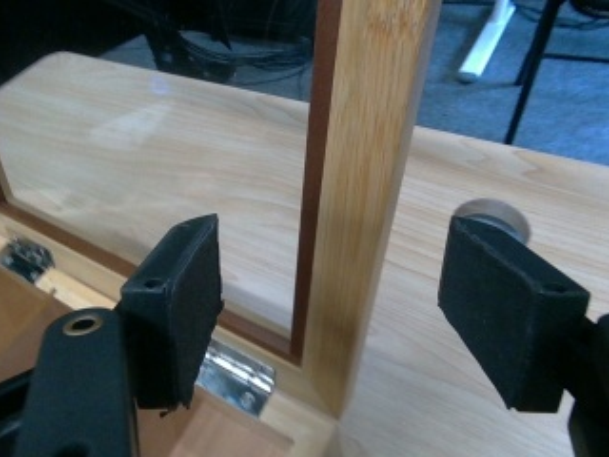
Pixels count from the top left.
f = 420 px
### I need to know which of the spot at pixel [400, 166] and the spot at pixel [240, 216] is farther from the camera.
the spot at pixel [240, 216]

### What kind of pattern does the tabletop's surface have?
The tabletop has a pale wood-grain pattern.

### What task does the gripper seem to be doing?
It seems to be moving the lid of a wooden box, with its fingers on either side of the lid's frame.

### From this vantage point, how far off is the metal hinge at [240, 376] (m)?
0.165 m

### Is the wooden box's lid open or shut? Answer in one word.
Open

